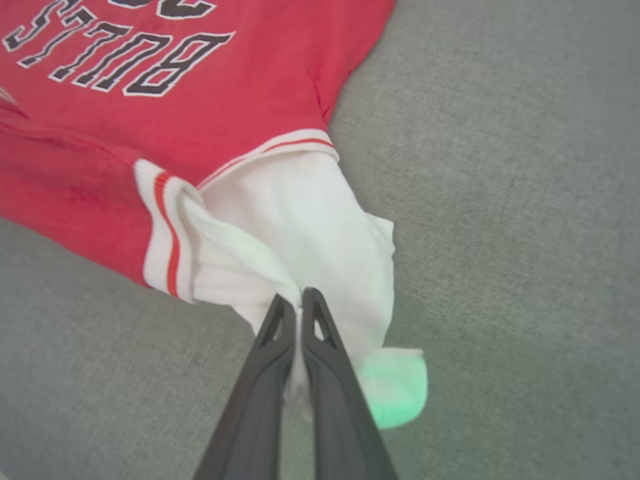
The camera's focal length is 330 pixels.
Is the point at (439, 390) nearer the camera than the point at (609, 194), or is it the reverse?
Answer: the point at (439, 390)
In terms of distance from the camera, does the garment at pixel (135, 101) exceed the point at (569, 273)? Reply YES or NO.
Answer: YES
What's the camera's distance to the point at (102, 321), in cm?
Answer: 17.2cm
